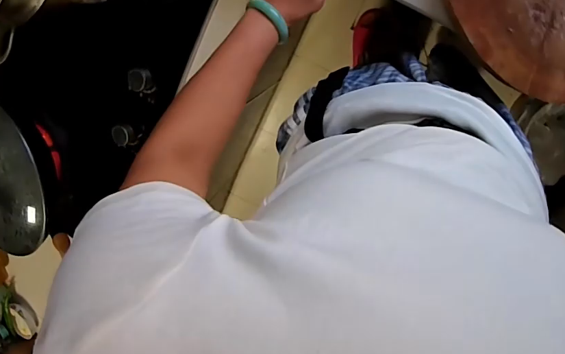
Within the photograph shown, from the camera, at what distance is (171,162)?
1.279 ft

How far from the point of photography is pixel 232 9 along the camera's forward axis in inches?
23.64

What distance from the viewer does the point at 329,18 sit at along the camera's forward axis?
1.347 meters

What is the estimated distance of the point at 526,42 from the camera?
46.2cm

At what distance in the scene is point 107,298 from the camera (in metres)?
0.180

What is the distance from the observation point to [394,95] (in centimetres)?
41.1

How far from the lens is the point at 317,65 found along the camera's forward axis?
4.724ft

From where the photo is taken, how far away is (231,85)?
46.1cm

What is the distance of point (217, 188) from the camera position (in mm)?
1552
